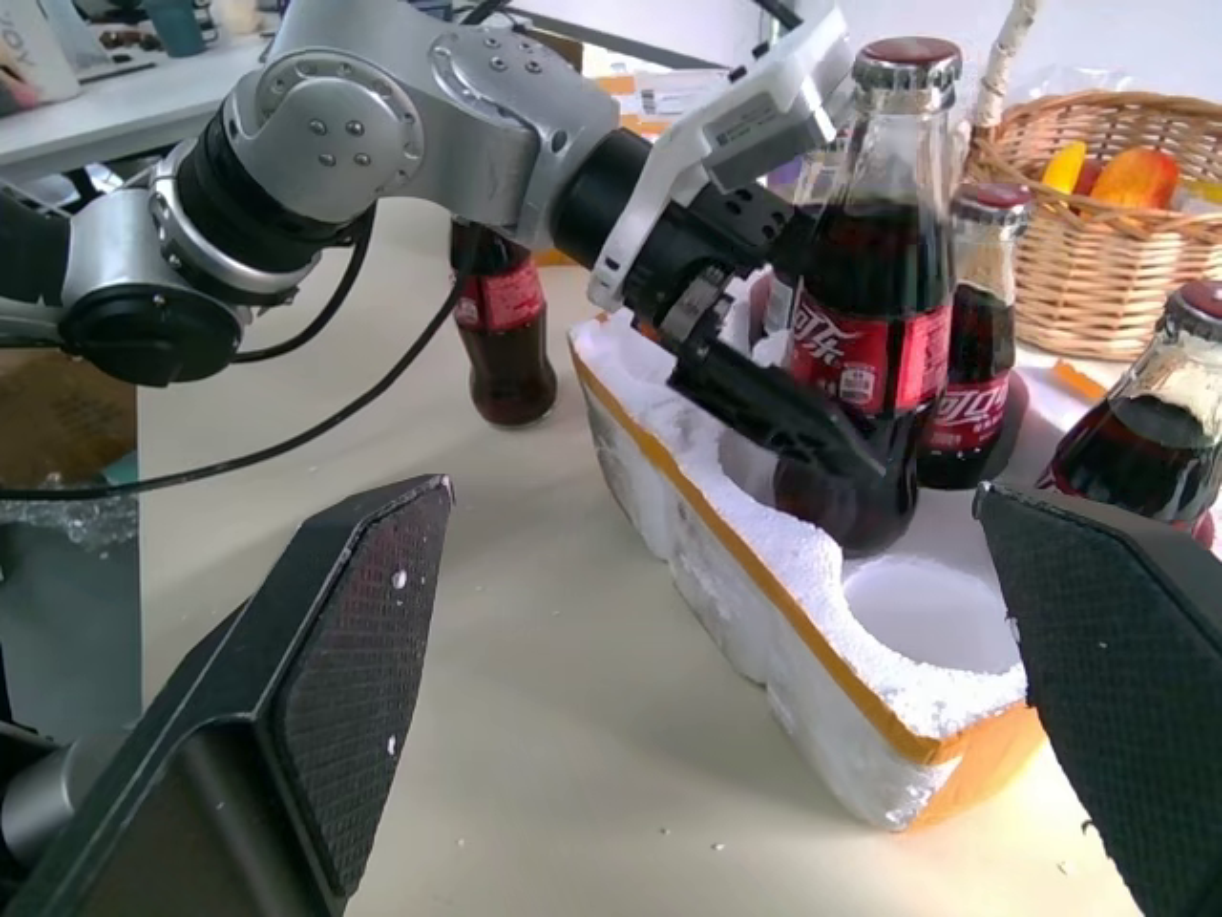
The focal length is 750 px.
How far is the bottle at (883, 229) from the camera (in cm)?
25.5
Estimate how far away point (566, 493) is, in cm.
42.8
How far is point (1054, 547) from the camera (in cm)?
8.4
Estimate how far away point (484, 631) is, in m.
0.36
